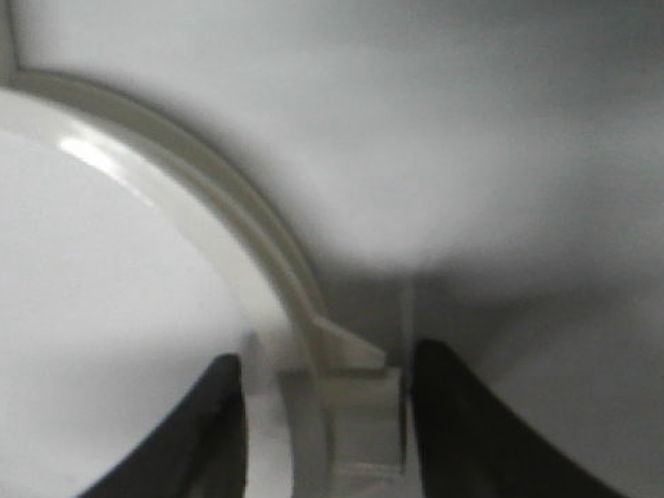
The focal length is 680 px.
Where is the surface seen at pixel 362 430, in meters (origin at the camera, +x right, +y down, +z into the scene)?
(0.005, 0.031, 0.119)

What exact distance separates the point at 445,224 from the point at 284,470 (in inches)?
2.38

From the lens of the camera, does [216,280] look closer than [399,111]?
No

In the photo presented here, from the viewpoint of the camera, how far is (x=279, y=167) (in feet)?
0.39

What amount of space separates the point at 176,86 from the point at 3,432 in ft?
0.29

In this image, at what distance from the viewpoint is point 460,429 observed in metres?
0.09

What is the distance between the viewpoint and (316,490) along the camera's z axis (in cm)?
12.1

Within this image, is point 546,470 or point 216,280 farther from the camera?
point 216,280

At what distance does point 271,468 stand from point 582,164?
8.3 cm

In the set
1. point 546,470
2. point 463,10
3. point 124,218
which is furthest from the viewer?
point 124,218

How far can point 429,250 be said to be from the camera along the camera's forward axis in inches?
4.66

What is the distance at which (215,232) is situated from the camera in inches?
4.45

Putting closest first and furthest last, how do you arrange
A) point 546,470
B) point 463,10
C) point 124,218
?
point 546,470
point 463,10
point 124,218

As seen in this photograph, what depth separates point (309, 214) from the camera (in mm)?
121

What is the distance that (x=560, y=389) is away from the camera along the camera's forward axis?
4.79 inches

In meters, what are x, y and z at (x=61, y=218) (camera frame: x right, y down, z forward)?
(-0.053, -0.006, 0.134)

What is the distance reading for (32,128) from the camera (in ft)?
0.36

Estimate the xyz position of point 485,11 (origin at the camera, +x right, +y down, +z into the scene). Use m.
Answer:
(0.024, -0.037, 0.106)

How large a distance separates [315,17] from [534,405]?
7.7 cm

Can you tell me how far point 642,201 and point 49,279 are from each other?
0.368ft

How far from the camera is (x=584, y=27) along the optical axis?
104 mm

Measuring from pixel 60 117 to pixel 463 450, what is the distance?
0.08 m

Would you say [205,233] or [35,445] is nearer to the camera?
[205,233]
